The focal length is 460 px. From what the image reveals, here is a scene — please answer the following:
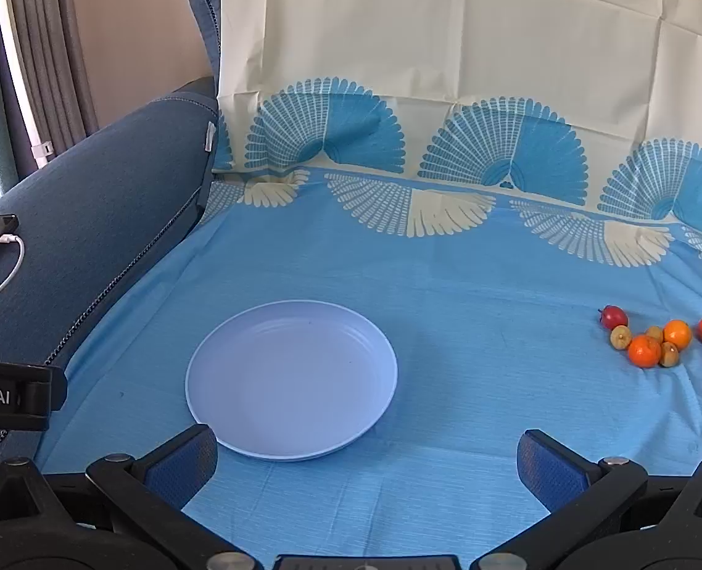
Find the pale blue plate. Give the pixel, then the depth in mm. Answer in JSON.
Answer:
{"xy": [291, 381], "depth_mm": 433}

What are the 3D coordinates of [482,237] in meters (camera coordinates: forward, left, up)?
(0.624, -0.181, 0.067)

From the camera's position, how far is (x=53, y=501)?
0.211ft

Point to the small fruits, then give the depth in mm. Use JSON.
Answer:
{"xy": [663, 341], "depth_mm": 441}

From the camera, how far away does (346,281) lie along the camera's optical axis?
1.825 feet

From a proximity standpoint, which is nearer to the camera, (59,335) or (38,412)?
(38,412)

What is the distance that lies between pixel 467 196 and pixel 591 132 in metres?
0.233

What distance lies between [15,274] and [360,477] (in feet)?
1.168

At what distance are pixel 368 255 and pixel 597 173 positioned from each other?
1.324 ft

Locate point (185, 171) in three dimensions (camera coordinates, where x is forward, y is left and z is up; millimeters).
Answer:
(670, 255, 178)

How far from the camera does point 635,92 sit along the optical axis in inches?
22.99

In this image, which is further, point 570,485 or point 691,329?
point 691,329

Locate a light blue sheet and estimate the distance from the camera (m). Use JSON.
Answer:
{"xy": [466, 292], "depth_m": 0.535}

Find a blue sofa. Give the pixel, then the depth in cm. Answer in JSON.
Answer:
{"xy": [114, 218], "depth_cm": 51.7}

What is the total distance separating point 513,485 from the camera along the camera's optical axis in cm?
33.6

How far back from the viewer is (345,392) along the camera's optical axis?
0.419 meters

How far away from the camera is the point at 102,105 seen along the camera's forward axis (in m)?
0.997

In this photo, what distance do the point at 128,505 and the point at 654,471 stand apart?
41.5 centimetres

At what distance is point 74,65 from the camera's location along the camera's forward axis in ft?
2.937

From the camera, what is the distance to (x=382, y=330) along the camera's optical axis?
0.490 meters
